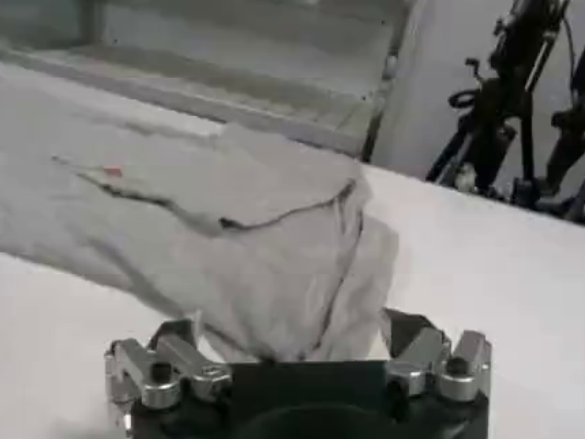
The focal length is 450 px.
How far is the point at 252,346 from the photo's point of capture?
9.93 inches

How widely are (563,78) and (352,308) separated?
4.083 feet

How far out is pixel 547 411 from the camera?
246 millimetres

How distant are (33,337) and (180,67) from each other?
1.16 metres

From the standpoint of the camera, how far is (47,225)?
1.053ft

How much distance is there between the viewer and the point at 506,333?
1.001 feet

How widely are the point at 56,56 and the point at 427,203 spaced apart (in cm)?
108.4

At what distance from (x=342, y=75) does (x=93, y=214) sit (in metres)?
1.04

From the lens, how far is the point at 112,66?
45.54 inches

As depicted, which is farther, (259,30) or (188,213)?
(259,30)

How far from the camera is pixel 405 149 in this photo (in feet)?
4.56

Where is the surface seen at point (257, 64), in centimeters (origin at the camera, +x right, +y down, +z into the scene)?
(-10.4, -44.9, 131.9)

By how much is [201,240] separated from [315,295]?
0.330ft

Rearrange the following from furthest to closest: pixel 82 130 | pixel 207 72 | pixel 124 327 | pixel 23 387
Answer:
pixel 207 72
pixel 82 130
pixel 124 327
pixel 23 387

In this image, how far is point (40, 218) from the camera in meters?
0.33

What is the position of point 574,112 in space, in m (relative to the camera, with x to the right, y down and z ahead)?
(0.566, -0.214, 0.915)

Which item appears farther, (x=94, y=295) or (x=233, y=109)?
(x=233, y=109)

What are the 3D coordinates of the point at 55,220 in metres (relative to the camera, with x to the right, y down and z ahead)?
(-0.175, 0.001, 0.329)

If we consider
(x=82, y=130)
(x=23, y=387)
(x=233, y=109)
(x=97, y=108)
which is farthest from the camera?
(x=233, y=109)

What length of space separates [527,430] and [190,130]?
48.9 cm

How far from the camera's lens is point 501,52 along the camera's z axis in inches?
37.95

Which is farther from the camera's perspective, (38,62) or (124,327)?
(38,62)

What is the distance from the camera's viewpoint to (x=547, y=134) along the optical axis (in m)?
1.27
